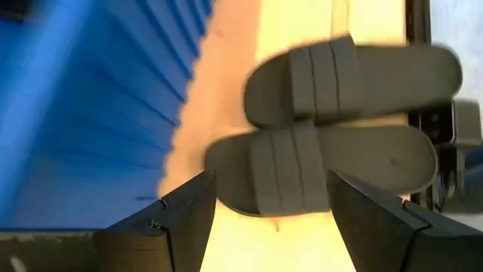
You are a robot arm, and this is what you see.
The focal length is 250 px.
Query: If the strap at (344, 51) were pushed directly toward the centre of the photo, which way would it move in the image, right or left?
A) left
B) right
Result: A
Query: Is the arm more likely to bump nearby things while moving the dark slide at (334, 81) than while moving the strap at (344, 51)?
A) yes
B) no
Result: A
